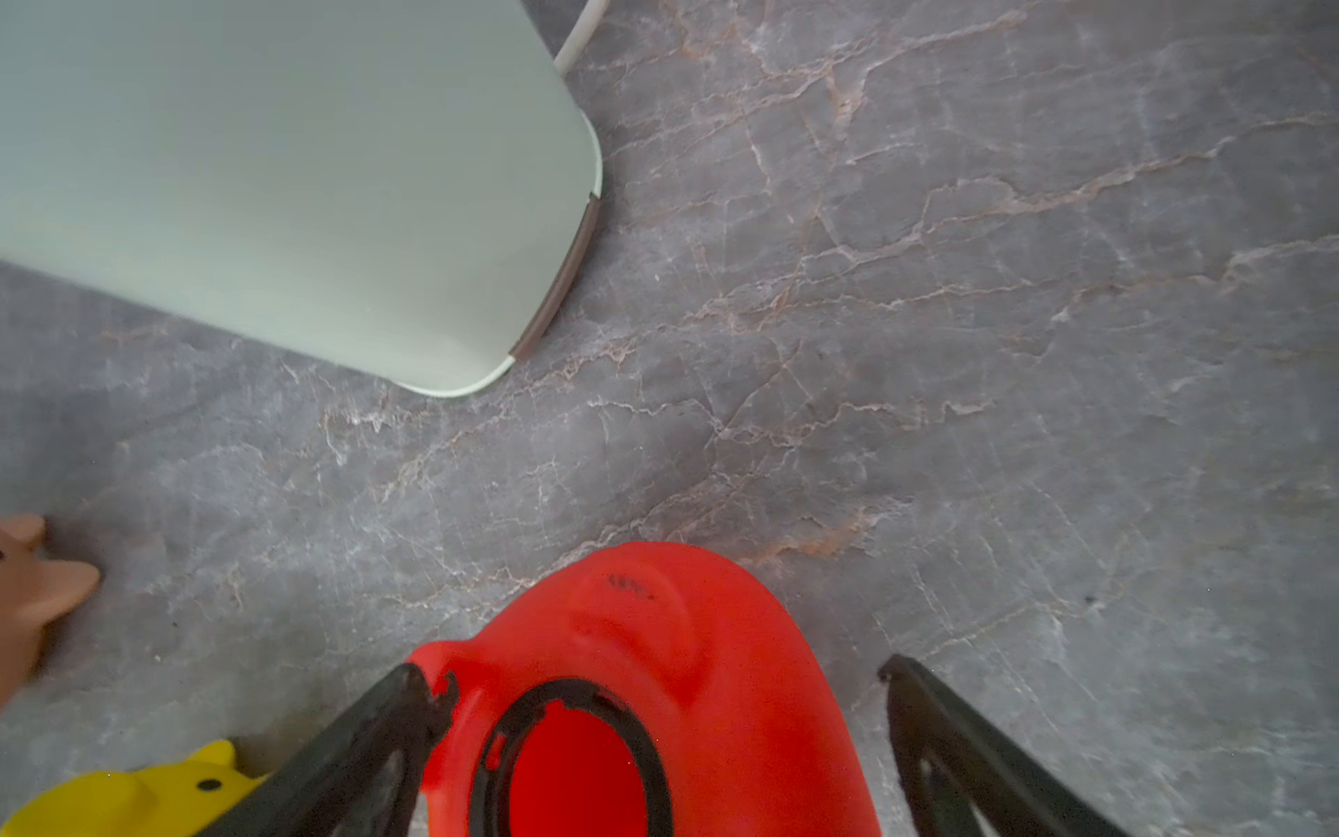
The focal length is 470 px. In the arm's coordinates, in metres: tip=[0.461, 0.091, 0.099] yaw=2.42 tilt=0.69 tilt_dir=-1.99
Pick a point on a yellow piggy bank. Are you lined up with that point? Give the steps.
Yellow piggy bank: pixel (164, 800)
Spot straight below the gripper: (711, 604)
Offset right in the picture ≈ -0.188 m
Offset up in the picture ≈ -0.064 m
Picture right, in the arm's axes = (cos(yaw), sin(yaw)) = (cos(2.42), sin(2.42)) = (-0.751, 0.661)
Picture up, in the arm's axes = (-sin(yaw), cos(yaw)) = (-0.661, -0.751)
Move = offset right × picture right + offset up × picture up = -0.188 × (-0.751, 0.661) + (-0.064) × (-0.661, -0.751) = (0.183, -0.076) m
Goal = tip + move = (0.461, 0.091) + (0.183, -0.076) = (0.644, 0.015) m
Length of the move = √(0.183² + (-0.076)²) = 0.198 m
Lined up (within 0.02 m)? 0.198 ≥ 0.02, so no
